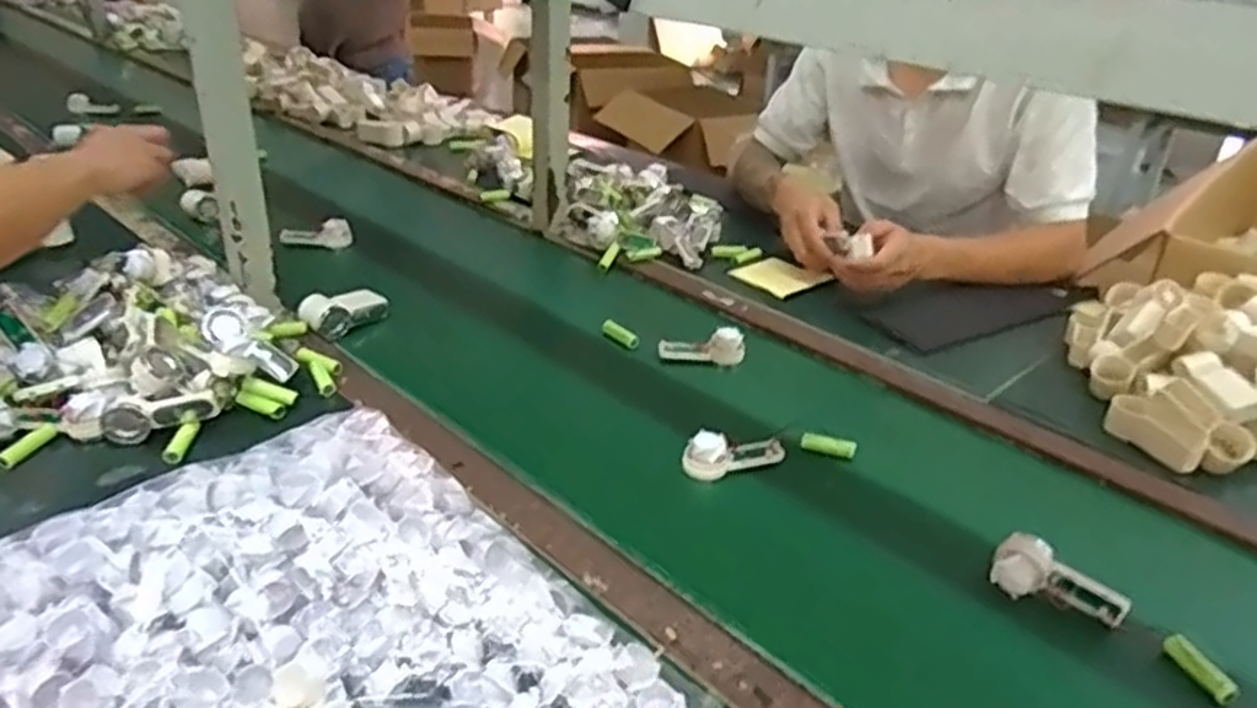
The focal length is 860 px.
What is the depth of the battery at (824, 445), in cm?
80.9
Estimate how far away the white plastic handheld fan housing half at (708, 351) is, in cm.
95.7
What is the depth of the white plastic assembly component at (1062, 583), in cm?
63.9
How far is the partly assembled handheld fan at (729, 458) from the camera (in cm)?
77.5
